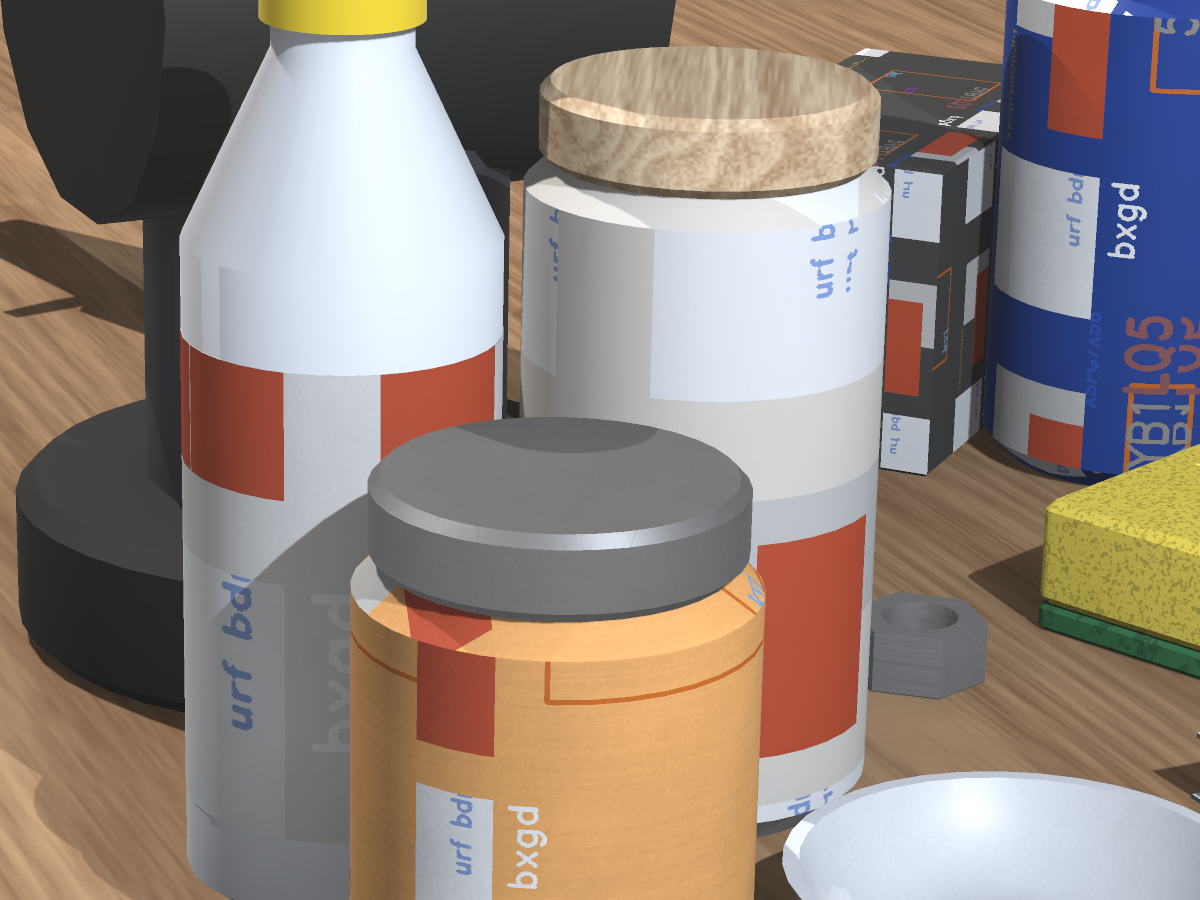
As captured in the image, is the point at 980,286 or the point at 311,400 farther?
the point at 980,286

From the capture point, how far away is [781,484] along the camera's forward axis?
71.8 cm

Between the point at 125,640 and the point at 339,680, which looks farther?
the point at 125,640

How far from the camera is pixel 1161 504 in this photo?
0.848m

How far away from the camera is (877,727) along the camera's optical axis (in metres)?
0.801

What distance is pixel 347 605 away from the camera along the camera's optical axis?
0.689m

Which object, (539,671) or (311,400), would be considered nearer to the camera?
(539,671)

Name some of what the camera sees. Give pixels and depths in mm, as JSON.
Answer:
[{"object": "nut", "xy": [925, 646], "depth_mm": 814}]

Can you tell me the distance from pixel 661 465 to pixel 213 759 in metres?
0.117

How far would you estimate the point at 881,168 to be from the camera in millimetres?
936

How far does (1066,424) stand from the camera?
944 mm

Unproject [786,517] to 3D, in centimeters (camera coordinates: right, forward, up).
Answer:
(3.5, 72.1, -1.3)

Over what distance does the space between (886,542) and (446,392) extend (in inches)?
9.69

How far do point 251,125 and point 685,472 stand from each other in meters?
0.104

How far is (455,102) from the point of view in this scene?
78.0 cm

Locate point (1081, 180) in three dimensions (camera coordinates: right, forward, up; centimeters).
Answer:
(11.6, 92.4, 6.5)

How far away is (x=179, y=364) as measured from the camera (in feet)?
2.656

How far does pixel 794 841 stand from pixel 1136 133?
0.279m
